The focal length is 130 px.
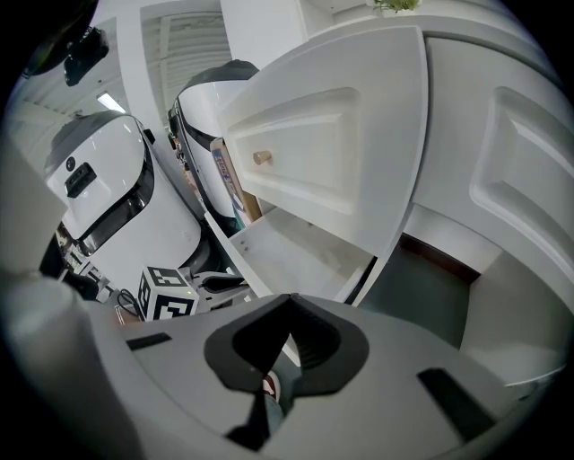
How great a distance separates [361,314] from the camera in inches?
2.73

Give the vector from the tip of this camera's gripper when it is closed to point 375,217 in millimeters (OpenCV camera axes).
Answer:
(93, -65, 20)

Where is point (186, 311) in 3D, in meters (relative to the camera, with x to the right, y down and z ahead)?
(-0.152, 0.118, 0.151)

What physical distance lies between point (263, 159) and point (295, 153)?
57 millimetres

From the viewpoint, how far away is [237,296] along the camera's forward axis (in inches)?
9.56

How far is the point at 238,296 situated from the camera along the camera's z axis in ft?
0.801

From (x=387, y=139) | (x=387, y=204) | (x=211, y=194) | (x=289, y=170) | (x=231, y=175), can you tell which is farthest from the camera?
(x=211, y=194)

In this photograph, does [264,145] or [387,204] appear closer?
[387,204]

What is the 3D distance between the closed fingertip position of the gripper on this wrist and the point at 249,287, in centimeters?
19.9

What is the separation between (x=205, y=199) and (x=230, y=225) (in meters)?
0.328

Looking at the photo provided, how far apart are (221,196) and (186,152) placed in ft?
1.381

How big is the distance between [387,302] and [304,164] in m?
0.729

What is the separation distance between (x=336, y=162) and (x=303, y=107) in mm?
68

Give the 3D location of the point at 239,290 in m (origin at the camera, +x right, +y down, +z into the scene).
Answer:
(-0.106, 0.123, 0.251)

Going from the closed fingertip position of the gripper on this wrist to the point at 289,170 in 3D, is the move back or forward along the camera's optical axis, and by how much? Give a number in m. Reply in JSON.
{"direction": "forward", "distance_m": 0.080}

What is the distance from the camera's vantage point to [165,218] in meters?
0.529

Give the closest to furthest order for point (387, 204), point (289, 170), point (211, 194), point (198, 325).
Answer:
point (198, 325) < point (387, 204) < point (289, 170) < point (211, 194)

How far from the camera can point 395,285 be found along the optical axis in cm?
57.1

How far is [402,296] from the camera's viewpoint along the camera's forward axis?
1.730ft

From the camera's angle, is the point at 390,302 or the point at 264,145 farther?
the point at 390,302

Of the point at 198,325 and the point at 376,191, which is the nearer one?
the point at 198,325

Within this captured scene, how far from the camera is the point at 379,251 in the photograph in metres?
0.141

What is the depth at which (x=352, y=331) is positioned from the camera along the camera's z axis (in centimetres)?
5.5

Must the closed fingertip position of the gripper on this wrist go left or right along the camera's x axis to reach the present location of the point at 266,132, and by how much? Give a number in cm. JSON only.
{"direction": "left", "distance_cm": 2.9}

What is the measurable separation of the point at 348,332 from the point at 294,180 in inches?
7.34

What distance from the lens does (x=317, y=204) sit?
18.4 centimetres

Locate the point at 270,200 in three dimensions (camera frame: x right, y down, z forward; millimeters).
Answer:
(-45, -63, 286)
